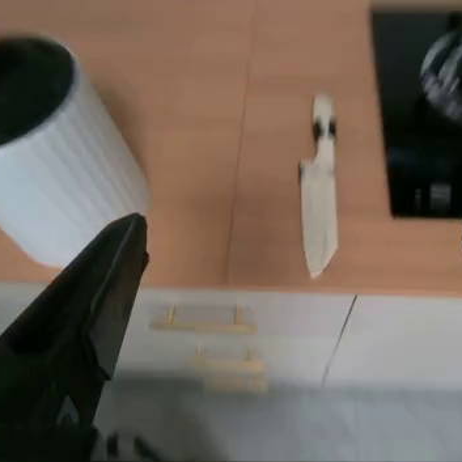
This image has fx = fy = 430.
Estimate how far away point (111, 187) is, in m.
0.434
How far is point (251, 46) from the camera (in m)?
0.641
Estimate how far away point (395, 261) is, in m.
0.486
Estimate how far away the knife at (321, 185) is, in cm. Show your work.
Physical size ~ 3.9 cm
Endpoints: (301, 186), (334, 185)
Apparent size = sqrt((334 - 301)**2 + (186 - 185)**2) = 33 px
Distance = focal length * physical size / apparent size = 430 * 3.9 / 33 = 50.8 cm
